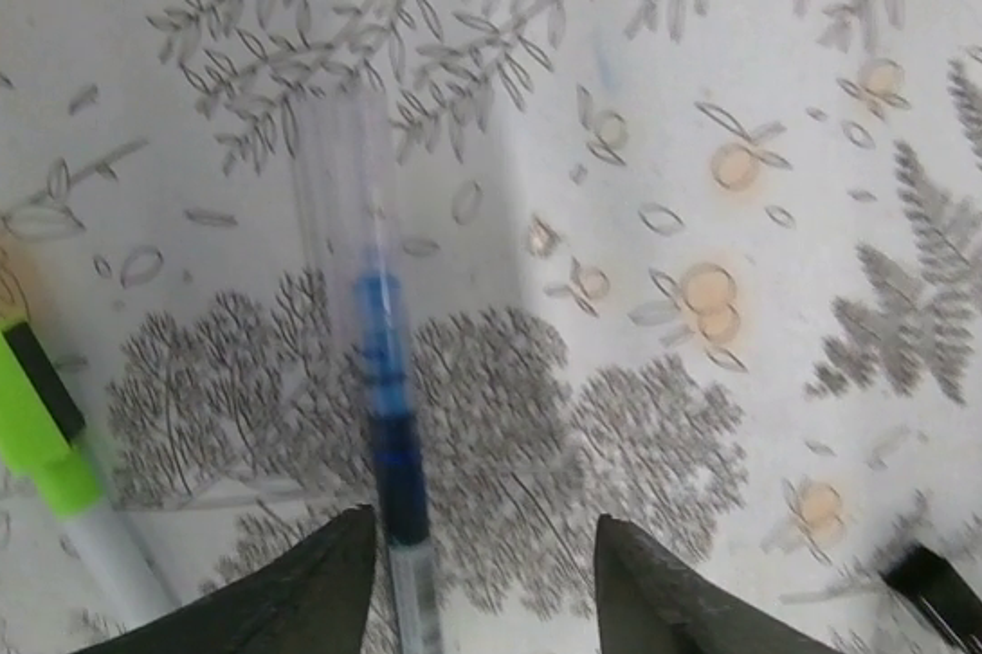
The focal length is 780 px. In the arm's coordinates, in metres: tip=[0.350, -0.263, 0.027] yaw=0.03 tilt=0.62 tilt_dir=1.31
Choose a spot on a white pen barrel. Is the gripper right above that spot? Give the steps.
White pen barrel: pixel (100, 535)
Where the gripper would land: (463, 509)
Offset right in the image ~ -0.070 m
Offset up in the image ~ 0.003 m
Image right, in the arm's axes = (cos(yaw), sin(yaw)) = (cos(0.03), sin(0.03)) = (1.000, 0.030)
Image up, in the arm's axes = (-sin(yaw), cos(yaw)) = (-0.030, 1.000)
Move = offset right * image right + offset up * image up = -0.070 * (1.000, 0.030) + 0.003 * (-0.030, 1.000) = (-0.070, 0.001) m
Target = tip + move = (0.350, -0.263) + (-0.070, 0.001) = (0.280, -0.262) m
Length of the move = sqrt((-0.070)**2 + 0.001**2) = 0.070 m
Lined up (within 0.02 m)? 0.070 >= 0.02, so no
